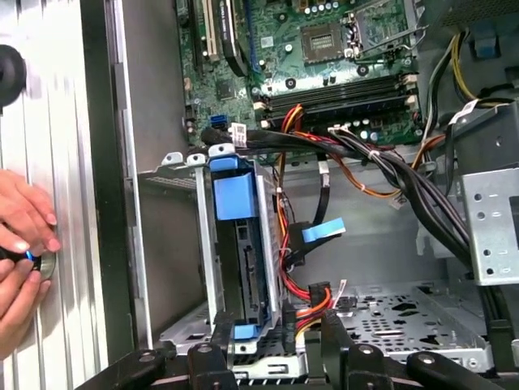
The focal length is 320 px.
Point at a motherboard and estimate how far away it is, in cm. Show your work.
Pixel: (260, 58)
Edge pixels: (183, 73), (416, 72)
Size in the image = √((416 - 183)² + (73 - 72)²) = 233 px
Real size ≈ 24.6 cm
Distance from the camera = focal length · real size / size in the image = 320 · 24.6 / 233 = 33.8 cm
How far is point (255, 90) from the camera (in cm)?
34.5
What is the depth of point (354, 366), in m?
0.101
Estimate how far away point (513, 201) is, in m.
0.169
